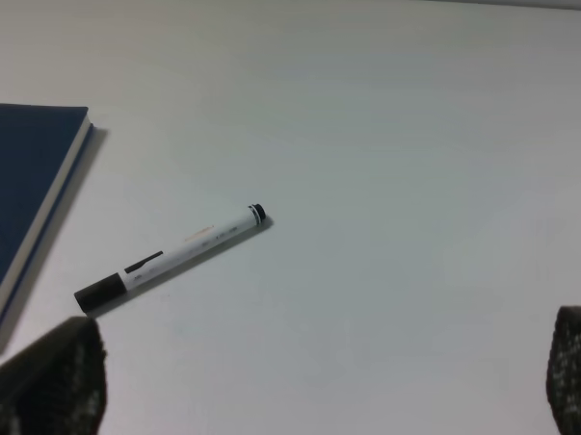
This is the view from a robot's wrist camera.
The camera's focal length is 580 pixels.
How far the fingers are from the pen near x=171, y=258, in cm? 30.9 cm.
